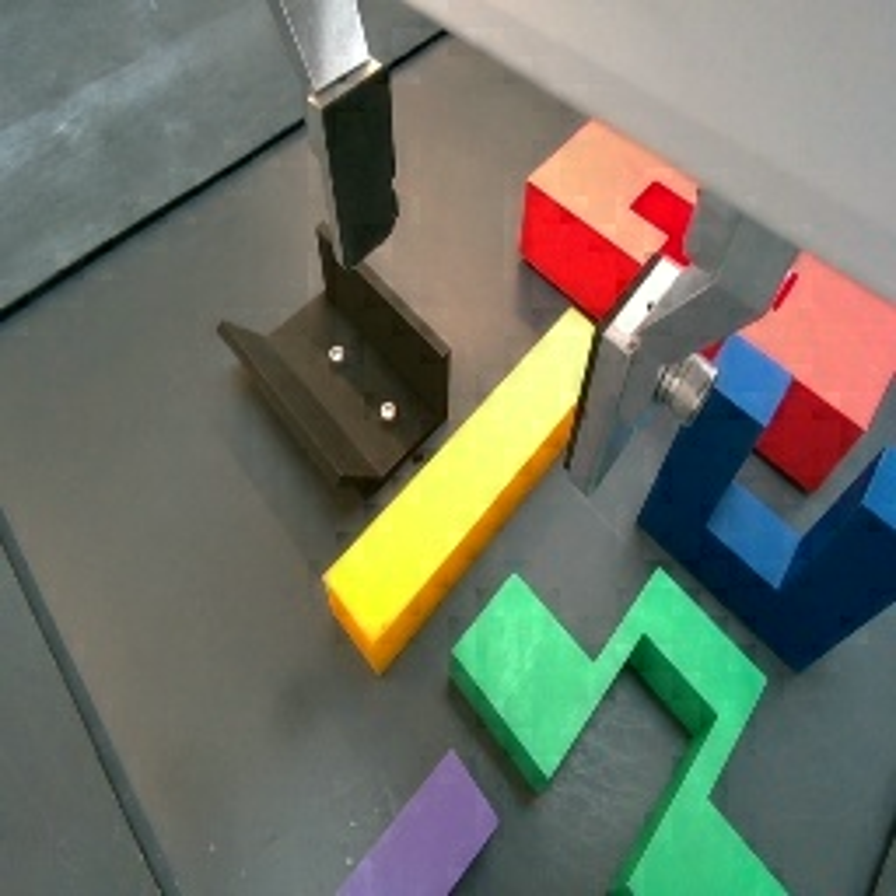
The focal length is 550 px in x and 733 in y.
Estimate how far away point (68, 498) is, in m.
0.326
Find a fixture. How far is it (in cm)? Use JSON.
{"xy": [344, 379], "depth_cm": 35.8}
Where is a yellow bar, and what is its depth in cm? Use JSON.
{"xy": [474, 484], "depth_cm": 28.9}
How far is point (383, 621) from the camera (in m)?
0.256
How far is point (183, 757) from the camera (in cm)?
26.5
